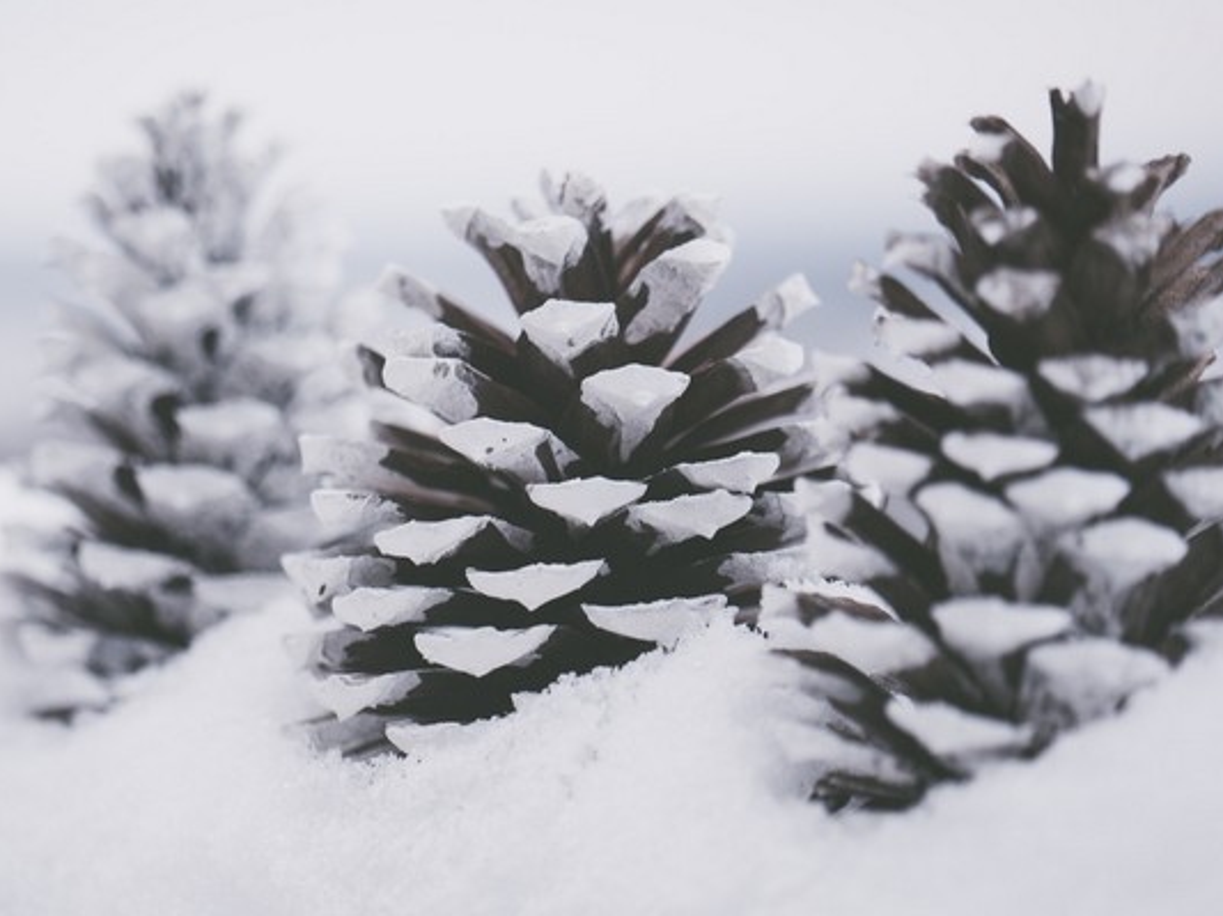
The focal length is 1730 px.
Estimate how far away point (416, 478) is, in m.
0.215
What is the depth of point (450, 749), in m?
0.201
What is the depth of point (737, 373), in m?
0.208
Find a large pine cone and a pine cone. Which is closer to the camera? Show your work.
Large pine cone: pixel (556, 471), depth ~ 20.4 cm
Pine cone: pixel (180, 402), depth ~ 26.9 cm
Depths: 20.4 < 26.9
Answer: large pine cone
